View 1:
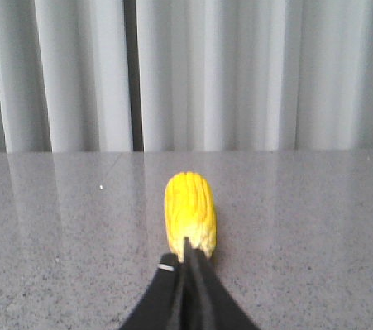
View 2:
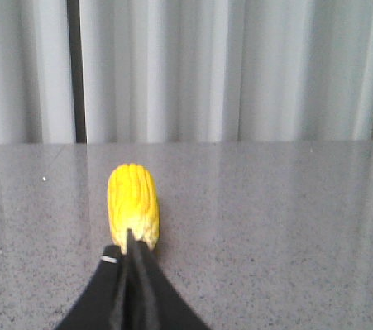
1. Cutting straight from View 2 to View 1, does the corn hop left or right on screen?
Right.
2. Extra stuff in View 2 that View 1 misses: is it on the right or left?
Right.
